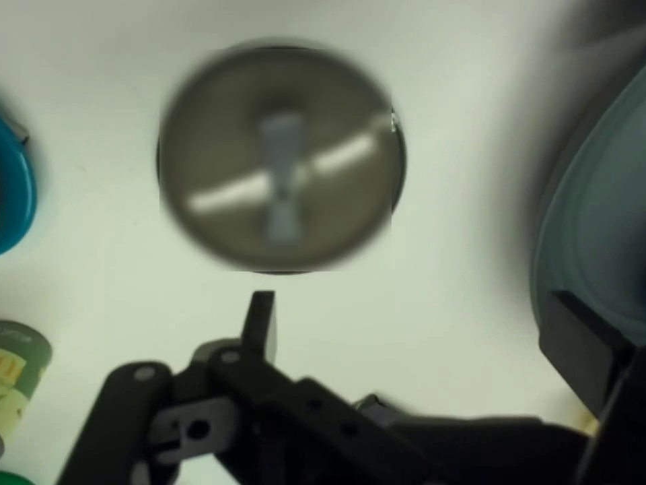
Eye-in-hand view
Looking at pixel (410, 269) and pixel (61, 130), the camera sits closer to pixel (61, 130).
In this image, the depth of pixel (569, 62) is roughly 8.4 inches.
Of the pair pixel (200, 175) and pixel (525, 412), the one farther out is pixel (525, 412).
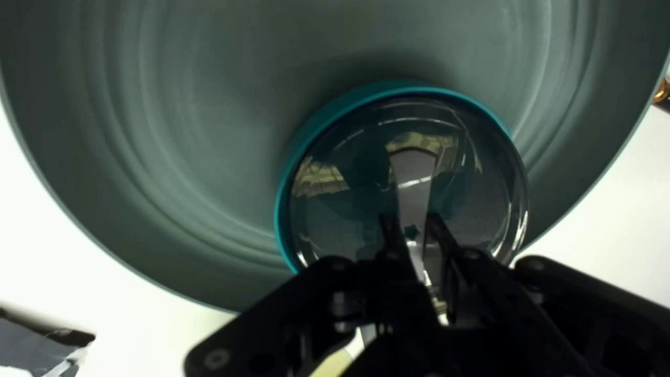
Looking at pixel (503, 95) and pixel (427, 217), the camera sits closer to pixel (427, 217).
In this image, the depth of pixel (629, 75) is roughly 7.1 inches.
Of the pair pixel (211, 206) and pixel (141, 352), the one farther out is pixel (141, 352).
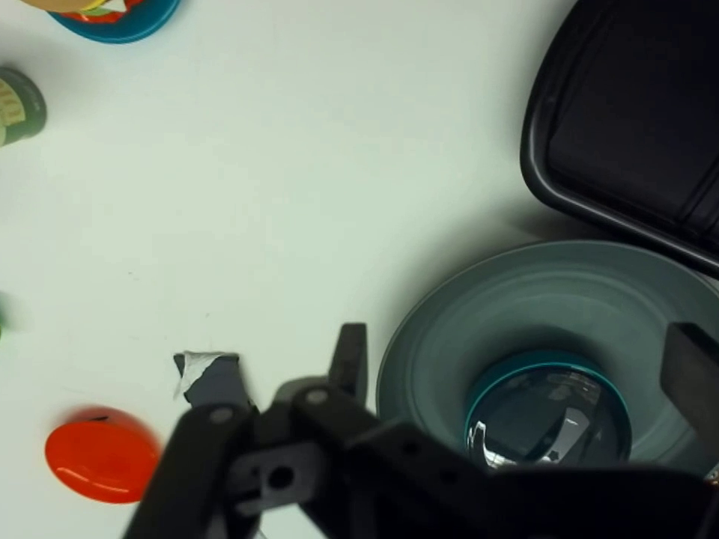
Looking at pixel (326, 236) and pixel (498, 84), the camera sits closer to pixel (498, 84).
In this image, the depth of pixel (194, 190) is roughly 14.8 inches.
